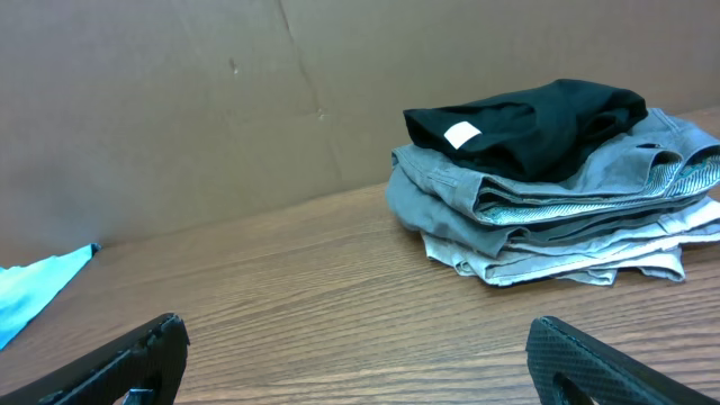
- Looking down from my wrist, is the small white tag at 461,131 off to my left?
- No.
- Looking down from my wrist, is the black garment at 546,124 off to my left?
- No.
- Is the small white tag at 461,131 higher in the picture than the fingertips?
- Yes.
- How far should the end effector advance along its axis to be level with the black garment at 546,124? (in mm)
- 281 millimeters.
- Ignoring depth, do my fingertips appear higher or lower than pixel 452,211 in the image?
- Lower.
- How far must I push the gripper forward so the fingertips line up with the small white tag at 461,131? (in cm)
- 34.5 centimeters.
